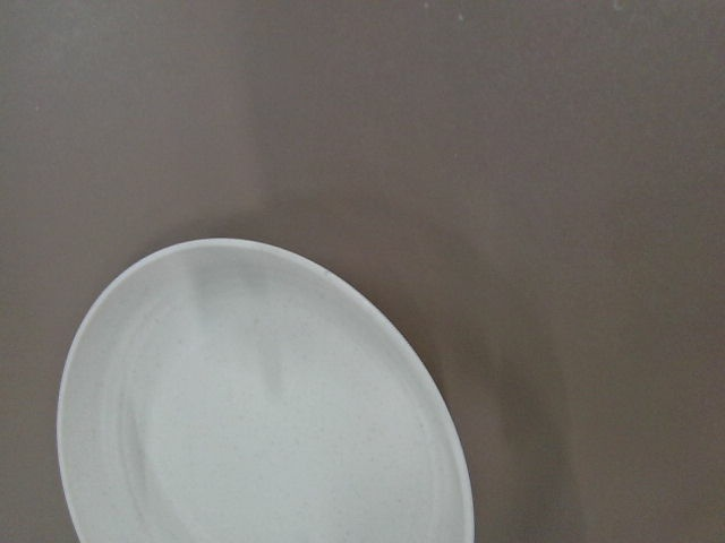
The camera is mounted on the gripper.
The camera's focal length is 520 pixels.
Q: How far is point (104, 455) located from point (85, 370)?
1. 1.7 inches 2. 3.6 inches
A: 1
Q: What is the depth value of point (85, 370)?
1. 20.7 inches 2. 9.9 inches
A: 2
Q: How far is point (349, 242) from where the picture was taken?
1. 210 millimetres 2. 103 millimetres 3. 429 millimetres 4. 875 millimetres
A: 1
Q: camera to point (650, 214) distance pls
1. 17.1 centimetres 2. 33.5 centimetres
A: 1
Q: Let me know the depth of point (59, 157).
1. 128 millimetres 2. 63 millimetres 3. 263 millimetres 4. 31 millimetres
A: 3
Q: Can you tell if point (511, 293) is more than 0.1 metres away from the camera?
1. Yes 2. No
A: 1
